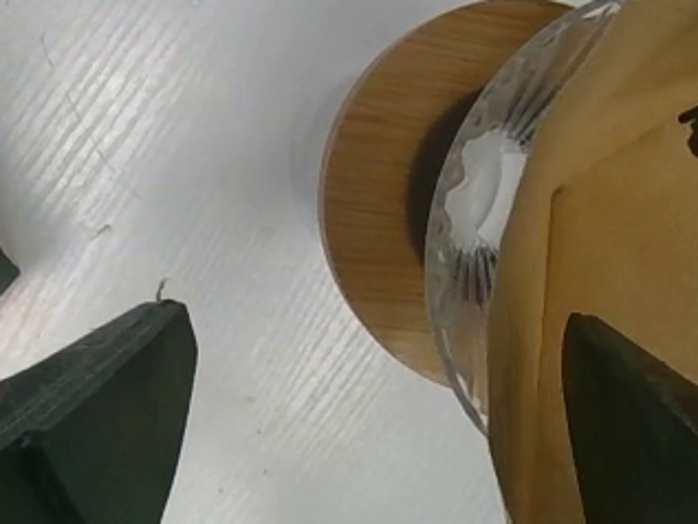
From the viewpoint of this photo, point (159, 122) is 0.333 meters away.
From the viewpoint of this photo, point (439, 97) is 0.205 meters away.
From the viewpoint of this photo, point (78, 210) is 0.333 meters away.
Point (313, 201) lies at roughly 0.349 meters from the camera.
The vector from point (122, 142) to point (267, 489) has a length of 0.153 meters.
